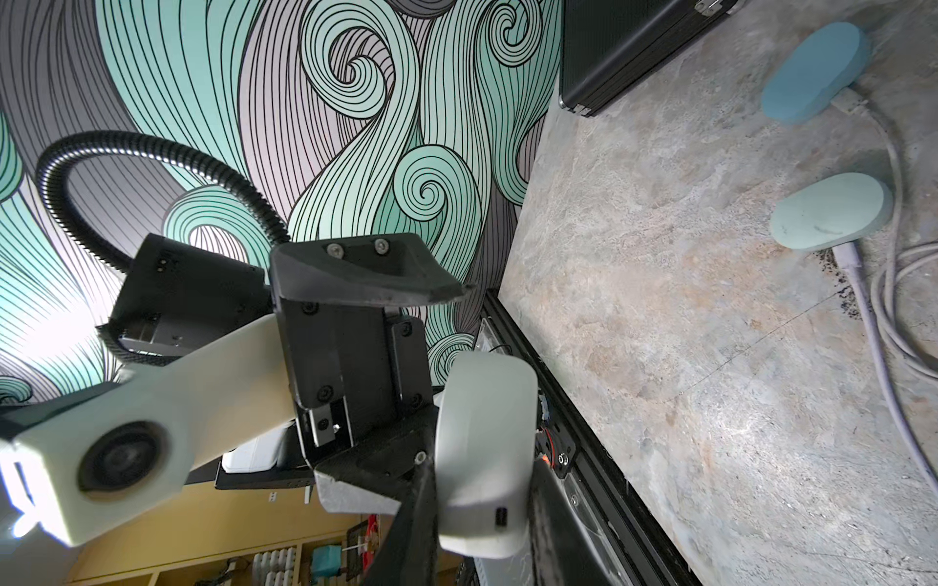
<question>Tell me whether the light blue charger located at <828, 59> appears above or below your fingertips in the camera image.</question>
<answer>above</answer>
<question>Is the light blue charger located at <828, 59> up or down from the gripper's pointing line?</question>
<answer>up</answer>
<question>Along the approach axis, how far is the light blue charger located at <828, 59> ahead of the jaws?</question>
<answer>approximately 214 mm</answer>
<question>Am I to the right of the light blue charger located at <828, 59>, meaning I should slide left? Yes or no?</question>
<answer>no</answer>
